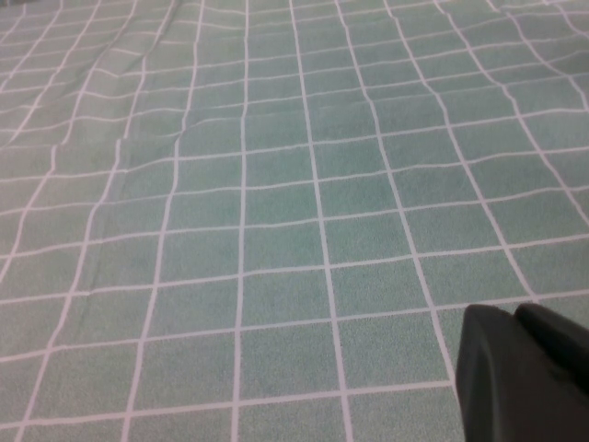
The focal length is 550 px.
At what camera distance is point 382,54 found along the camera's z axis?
494mm

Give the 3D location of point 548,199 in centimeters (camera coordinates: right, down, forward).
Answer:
(14.9, -1.7, 32.4)

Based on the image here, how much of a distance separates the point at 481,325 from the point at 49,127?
446 millimetres

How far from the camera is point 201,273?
31.4 cm

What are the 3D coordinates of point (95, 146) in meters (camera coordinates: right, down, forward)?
(-0.151, -0.064, 0.432)

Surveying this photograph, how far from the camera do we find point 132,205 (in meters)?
0.370

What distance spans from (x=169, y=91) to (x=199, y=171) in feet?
0.445

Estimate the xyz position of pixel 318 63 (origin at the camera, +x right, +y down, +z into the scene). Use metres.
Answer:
(0.025, -0.148, 0.498)

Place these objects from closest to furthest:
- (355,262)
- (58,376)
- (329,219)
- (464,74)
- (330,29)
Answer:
(58,376) → (355,262) → (329,219) → (464,74) → (330,29)

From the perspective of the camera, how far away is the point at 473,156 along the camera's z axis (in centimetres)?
36.4

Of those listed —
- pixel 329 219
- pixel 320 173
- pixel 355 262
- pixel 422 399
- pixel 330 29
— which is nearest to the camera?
pixel 422 399

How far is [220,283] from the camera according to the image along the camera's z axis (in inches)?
12.06

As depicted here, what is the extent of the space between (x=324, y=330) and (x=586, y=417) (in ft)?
0.680

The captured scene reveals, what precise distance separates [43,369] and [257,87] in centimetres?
28.9

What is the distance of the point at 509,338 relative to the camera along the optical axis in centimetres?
9.3

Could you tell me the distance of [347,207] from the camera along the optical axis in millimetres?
342

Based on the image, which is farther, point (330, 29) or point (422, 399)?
point (330, 29)

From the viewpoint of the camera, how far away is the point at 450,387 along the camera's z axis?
0.794 feet

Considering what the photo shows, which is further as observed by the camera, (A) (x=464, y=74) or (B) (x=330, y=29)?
(B) (x=330, y=29)

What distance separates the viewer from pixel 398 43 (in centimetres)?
50.8

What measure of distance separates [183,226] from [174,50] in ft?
0.891

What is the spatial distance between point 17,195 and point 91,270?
4.38 inches

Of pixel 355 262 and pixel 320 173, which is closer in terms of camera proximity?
pixel 355 262
